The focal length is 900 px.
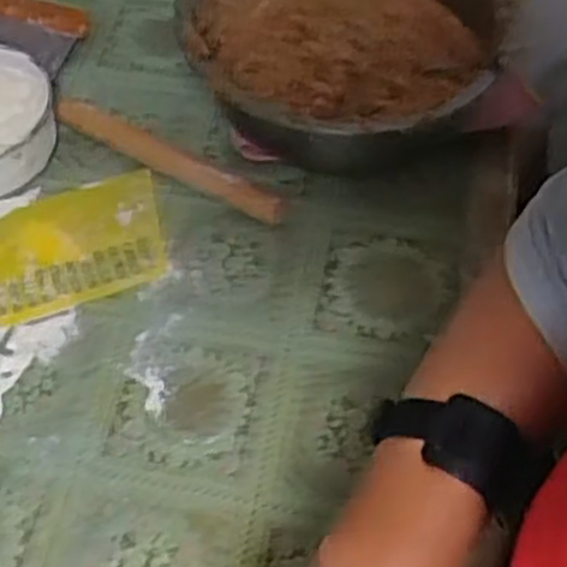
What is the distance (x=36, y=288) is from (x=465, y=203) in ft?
1.152

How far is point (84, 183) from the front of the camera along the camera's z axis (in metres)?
0.754

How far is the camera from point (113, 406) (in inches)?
25.15

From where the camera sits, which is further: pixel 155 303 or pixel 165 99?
pixel 165 99

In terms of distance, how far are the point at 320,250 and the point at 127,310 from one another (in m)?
0.161

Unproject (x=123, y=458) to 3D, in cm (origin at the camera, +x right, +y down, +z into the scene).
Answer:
(-11.1, 12.1, 61.6)

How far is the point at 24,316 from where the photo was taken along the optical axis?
670 mm

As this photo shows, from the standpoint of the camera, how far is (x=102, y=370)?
25.69 inches

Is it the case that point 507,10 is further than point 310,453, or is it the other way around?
point 507,10

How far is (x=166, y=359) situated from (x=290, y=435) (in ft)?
0.354

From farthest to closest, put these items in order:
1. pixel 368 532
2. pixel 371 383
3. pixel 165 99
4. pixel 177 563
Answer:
pixel 165 99, pixel 371 383, pixel 177 563, pixel 368 532

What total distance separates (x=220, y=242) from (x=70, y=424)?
0.190 m

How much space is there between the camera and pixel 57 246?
709 mm

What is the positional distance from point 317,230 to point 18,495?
30.7cm

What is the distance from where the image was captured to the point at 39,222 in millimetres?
720

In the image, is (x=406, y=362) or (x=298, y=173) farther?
(x=298, y=173)

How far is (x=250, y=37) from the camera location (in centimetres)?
72.4

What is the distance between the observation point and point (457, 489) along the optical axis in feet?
1.284

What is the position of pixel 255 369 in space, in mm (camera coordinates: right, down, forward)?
(-21, 63, 657)

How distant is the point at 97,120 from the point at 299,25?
0.193 metres

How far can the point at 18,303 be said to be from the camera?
0.676m

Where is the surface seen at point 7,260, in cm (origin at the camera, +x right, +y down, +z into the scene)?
(-21.9, -1.9, 69.9)

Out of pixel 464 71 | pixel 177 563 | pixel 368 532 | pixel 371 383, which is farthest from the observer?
pixel 464 71
